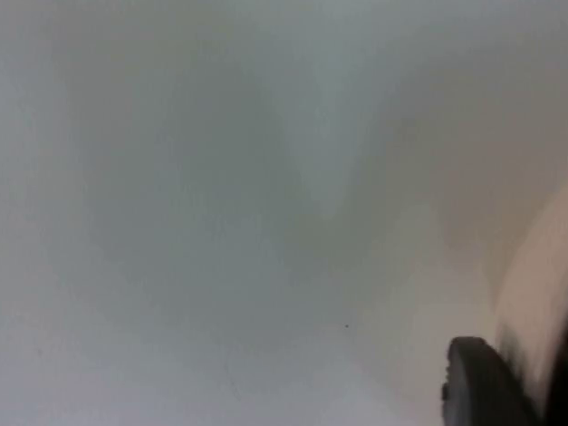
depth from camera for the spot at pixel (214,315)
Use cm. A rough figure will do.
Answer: Maybe 16 cm.
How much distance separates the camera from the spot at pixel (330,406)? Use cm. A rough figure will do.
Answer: Depth: 16 cm.
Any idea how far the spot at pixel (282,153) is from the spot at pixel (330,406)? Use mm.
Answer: About 75 mm, straight-line.
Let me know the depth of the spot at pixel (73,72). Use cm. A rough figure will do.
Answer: That's 15 cm.
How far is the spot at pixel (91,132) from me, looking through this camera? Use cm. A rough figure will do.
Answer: It's roughly 15 cm from the lens.
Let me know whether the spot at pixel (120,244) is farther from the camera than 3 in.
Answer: yes
